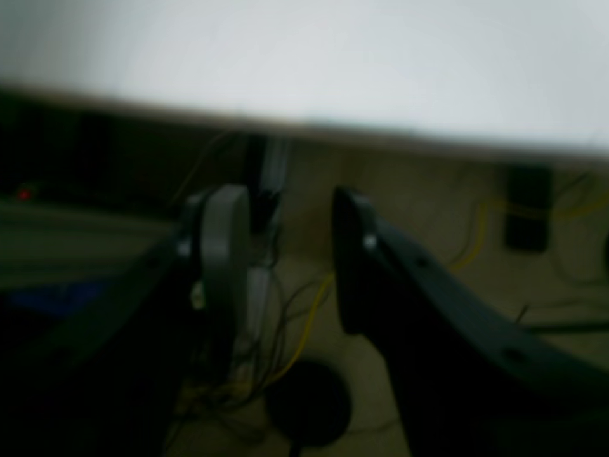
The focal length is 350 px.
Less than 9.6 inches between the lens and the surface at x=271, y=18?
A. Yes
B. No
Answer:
A
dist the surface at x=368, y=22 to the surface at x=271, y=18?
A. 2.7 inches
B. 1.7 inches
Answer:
B
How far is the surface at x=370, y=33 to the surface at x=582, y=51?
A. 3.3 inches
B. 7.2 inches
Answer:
A
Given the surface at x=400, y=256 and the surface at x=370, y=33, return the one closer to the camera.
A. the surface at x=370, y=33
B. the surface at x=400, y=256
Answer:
B
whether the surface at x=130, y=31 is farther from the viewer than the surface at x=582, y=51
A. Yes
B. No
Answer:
A
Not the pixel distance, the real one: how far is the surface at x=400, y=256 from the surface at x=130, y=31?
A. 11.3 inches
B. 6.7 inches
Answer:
B
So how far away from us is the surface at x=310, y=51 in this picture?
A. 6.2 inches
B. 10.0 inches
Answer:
A
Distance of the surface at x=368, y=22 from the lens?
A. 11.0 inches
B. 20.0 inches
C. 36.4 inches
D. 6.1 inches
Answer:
D
